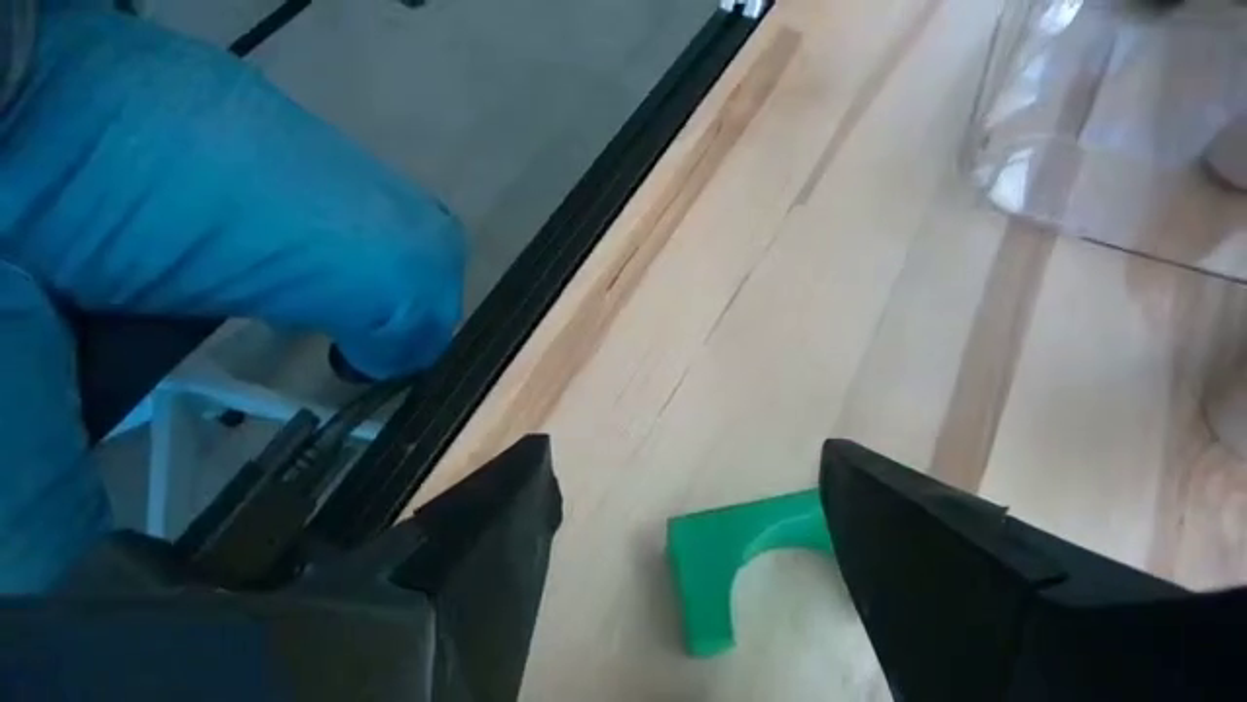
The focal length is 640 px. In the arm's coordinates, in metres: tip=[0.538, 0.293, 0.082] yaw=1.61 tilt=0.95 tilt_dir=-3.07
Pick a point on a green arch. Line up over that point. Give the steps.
Green arch: at (741, 562)
Where the gripper would land: (685, 554)
Offset right in the picture ≈ 0.013 m
Offset up in the picture ≈ -0.002 m
Picture right, in the arm's axes = (cos(yaw), sin(yaw)) = (cos(1.61), sin(1.61)) = (-0.039, 0.999)
Picture up, in the arm's axes = (-sin(yaw), cos(yaw)) = (-0.999, -0.039)
Move = offset right * picture right + offset up * picture up = 0.013 * (-0.039, 0.999) + (-0.002) * (-0.999, -0.039) = (0.001, 0.013) m
Goal = tip + move = (0.538, 0.293) + (0.001, 0.013) = (0.539, 0.306) m
Length of the move = sqrt(0.001^2 + 0.013^2) = 0.013 m
Already lined up (within 0.02 m)? 0.013 < 0.02, so yes
